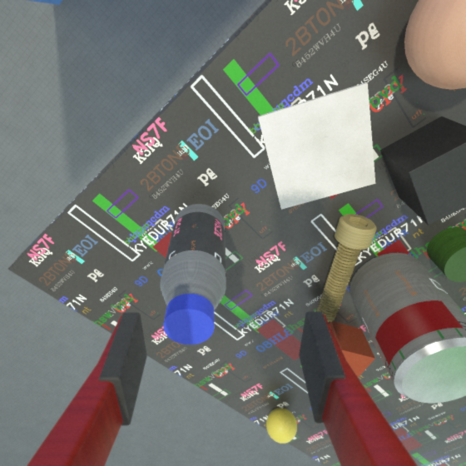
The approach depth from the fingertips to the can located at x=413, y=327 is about 7 cm.
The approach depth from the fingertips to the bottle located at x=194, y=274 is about 7 cm.
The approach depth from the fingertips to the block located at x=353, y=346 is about 13 cm.
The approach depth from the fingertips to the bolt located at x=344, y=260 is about 14 cm.
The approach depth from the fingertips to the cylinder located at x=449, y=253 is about 14 cm.
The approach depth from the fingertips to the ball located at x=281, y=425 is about 14 cm.
